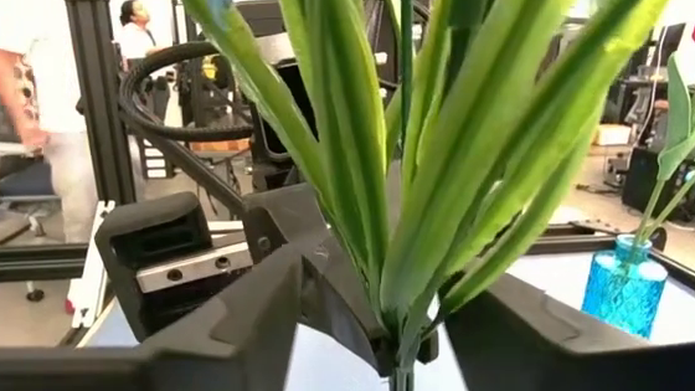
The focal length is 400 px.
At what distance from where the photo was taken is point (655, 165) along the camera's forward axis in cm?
304.8

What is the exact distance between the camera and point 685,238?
105.56 inches

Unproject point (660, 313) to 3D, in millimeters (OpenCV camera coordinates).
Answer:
(357, 135, 464)

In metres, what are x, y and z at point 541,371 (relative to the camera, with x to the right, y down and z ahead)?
(0.031, 0.028, 0.065)

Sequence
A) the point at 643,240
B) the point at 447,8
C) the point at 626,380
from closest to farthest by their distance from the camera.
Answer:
1. the point at 626,380
2. the point at 447,8
3. the point at 643,240

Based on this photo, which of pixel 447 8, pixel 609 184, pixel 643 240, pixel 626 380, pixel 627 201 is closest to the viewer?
pixel 626 380

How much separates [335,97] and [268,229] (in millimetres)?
89

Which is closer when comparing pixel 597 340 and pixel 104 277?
pixel 597 340

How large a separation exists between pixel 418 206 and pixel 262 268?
0.036 m

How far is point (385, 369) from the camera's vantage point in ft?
0.371

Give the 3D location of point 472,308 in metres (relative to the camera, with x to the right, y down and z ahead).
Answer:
(0.027, 0.024, 0.088)

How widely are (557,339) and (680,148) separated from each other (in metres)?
0.368

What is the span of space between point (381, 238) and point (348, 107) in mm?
31

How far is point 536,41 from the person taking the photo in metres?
0.064

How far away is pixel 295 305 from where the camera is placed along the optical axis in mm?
93

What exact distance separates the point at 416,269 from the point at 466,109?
1.42 inches

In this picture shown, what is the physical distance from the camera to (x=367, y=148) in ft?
0.280

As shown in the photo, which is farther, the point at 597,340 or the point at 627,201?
the point at 627,201

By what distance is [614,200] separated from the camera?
11.238 ft

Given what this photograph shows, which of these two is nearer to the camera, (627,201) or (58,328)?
(58,328)

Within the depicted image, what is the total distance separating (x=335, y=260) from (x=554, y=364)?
0.280 ft

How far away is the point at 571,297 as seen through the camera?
0.490m

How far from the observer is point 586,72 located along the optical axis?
0.212 ft
